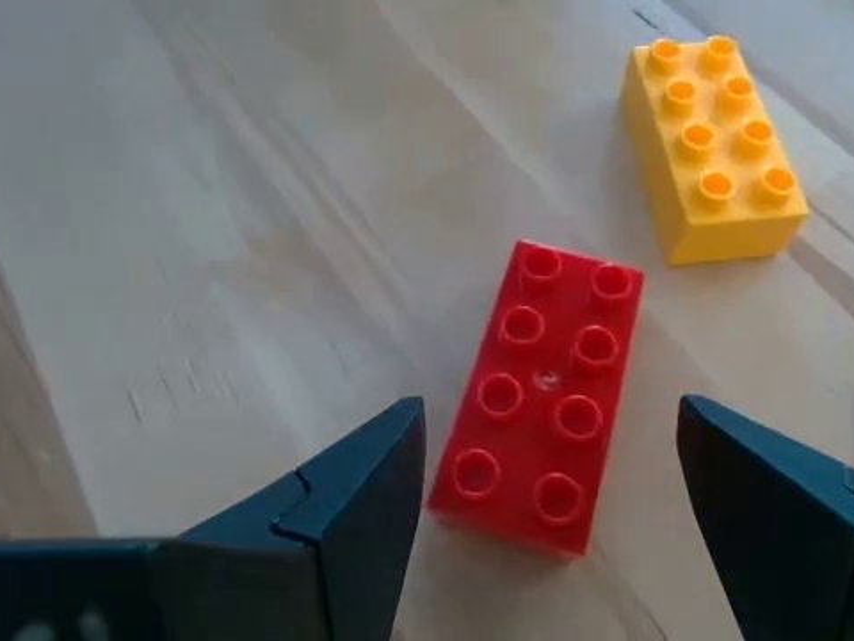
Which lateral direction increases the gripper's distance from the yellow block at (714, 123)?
left

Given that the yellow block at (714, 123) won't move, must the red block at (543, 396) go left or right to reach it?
right

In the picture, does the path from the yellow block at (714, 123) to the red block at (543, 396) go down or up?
down

